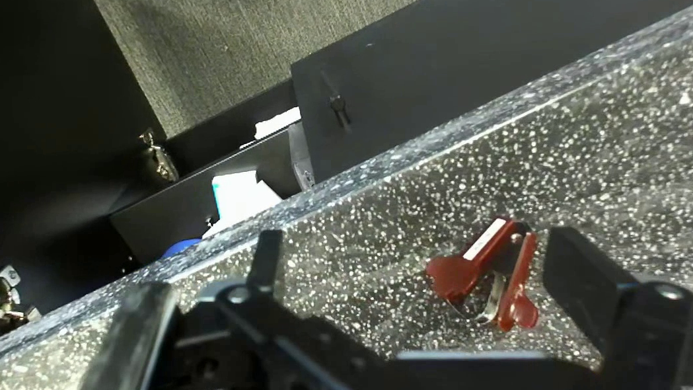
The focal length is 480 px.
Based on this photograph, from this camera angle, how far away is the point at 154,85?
3.468 ft

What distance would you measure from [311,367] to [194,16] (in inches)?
41.69

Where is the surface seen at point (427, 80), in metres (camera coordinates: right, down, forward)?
(0.072, -0.101, 0.432)

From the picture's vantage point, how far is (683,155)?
269 millimetres

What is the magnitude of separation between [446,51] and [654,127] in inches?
10.37

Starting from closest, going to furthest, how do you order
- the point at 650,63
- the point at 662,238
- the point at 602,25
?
the point at 650,63 < the point at 662,238 < the point at 602,25

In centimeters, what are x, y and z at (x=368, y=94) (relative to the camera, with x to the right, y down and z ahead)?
(2.1, -9.9, 48.0)

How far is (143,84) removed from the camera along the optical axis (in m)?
1.06

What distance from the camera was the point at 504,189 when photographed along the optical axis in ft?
0.87

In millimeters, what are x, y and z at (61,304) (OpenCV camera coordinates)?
(-293, 113, 490)

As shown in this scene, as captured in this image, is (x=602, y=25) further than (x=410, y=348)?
Yes

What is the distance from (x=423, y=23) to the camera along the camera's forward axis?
0.70m

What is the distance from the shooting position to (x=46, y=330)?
266mm

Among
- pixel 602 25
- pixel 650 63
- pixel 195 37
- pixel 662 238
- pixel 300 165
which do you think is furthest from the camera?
pixel 195 37

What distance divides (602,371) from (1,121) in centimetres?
60.5

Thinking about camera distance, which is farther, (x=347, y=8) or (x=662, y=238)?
(x=347, y=8)

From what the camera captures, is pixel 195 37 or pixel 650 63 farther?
pixel 195 37

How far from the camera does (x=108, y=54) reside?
34.72 inches

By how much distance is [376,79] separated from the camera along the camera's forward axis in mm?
523

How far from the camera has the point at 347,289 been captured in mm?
275

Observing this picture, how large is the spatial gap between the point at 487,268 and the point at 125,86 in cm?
83.2

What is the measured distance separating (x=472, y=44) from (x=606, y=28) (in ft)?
0.47

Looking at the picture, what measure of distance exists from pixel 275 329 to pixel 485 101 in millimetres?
260
